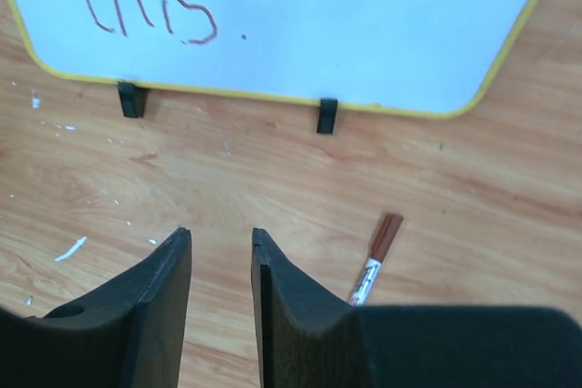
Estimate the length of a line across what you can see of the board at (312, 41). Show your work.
True span: about 34.7 cm
Opposite edges: (24, 41), (512, 41)
Apparent span = 512 - 24 = 488 px
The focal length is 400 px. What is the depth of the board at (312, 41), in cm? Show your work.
Depth = focal length * true span / apparent span = 400 * 34.7 / 488 = 28.4 cm
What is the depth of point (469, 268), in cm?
31.6
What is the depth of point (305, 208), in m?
0.330
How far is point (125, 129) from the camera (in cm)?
34.8
